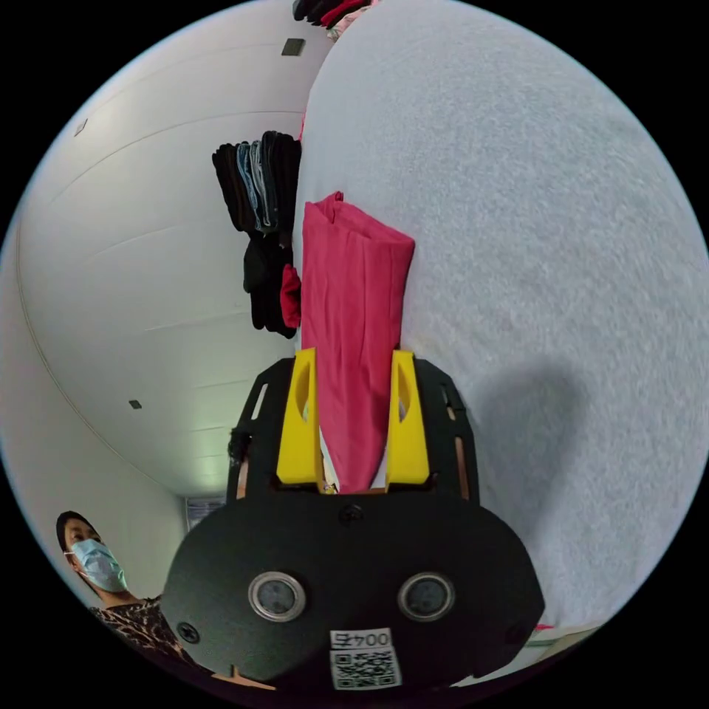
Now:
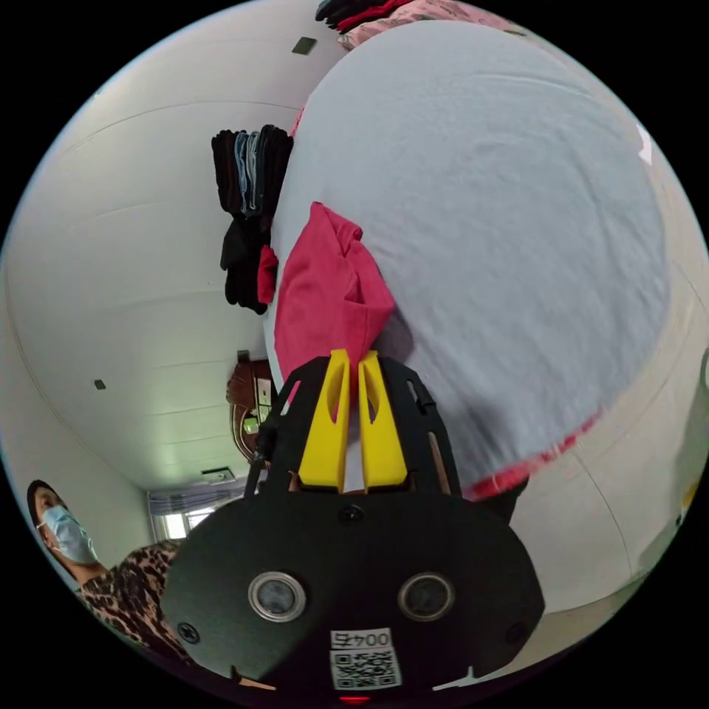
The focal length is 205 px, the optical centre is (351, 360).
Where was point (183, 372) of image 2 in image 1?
[220, 392]
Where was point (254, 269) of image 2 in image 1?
[277, 292]
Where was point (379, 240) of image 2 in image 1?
[430, 283]
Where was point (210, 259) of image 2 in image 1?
[235, 281]
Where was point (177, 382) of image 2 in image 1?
[214, 402]
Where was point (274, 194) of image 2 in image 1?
[289, 207]
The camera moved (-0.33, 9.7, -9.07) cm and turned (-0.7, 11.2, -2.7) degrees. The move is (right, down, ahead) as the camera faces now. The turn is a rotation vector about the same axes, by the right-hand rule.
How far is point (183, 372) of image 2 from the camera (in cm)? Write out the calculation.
Same point in image 1: (220, 392)
Lens distortion: too large to triangulate
Depth by eye ~ 140.9 cm
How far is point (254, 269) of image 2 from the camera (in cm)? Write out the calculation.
Same point in image 1: (277, 292)
Lens distortion: too large to triangulate
Depth by eye ~ 86.3 cm
